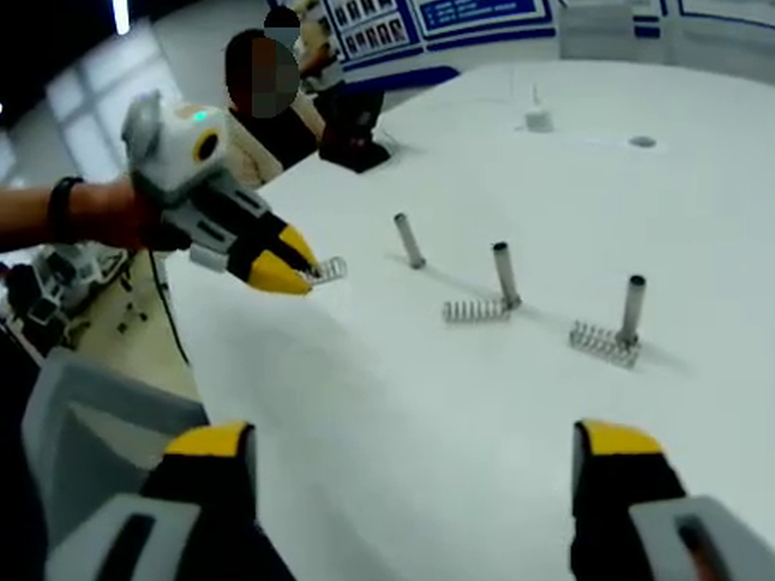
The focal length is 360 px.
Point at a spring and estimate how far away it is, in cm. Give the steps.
Pixel: (468, 309)
Endpoints: (443, 311), (510, 311)
Size in pixels = 510 - 443 = 67 px
True size ≈ 5.5 cm
Distance from the camera = focal length × true size / size in pixels = 360 × 5.5 / 67 = 29.6 cm
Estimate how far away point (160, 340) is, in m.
1.900
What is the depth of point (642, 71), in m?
0.695
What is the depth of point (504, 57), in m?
2.239
